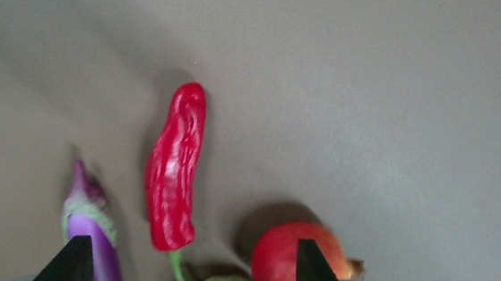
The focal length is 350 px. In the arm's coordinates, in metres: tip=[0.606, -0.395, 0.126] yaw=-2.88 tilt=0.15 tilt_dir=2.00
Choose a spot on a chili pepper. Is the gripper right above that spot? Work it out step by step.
Chili pepper: pixel (171, 166)
Spot straight below the gripper: (200, 165)
Gap right in the image ≈ -0.020 m
Gap up in the image ≈ 0.013 m
Image right, in the arm's axes = (cos(yaw), sin(yaw)) = (cos(-2.88), sin(-2.88)) = (-0.966, -0.259)
Image up, in the arm's axes = (-sin(yaw), cos(yaw)) = (0.259, -0.966)
Move = gap right * image right + gap up * image up = -0.020 * (-0.966, -0.259) + 0.013 * (0.259, -0.966) = (0.023, -0.007) m
Goal = tip + move = (0.606, -0.395) + (0.023, -0.007) = (0.629, -0.402) m
Distance to move = sqrt(0.023^2 + (-0.007)^2) = 0.024 m
Lined up (within 0.02 m)? 0.024 >= 0.02, so no
